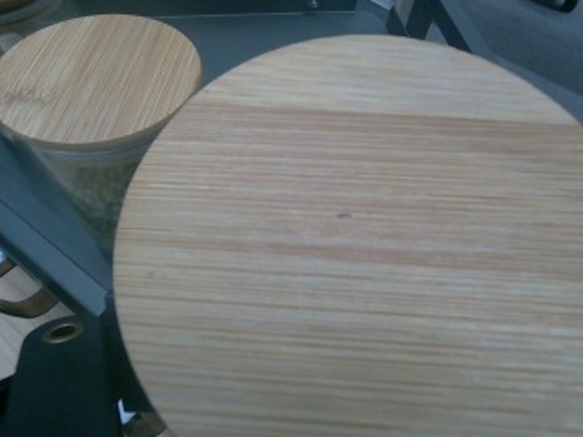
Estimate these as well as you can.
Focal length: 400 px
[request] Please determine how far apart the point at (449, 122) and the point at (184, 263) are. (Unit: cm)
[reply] 5.0 cm.
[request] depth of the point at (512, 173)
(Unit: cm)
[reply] 6.3 cm.
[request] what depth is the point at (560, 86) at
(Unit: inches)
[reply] 55.8 in.
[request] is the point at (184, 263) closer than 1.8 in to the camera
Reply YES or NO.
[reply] NO.
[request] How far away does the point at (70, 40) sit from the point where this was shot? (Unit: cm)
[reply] 15.7 cm.
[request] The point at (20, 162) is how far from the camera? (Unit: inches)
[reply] 8.9 in.
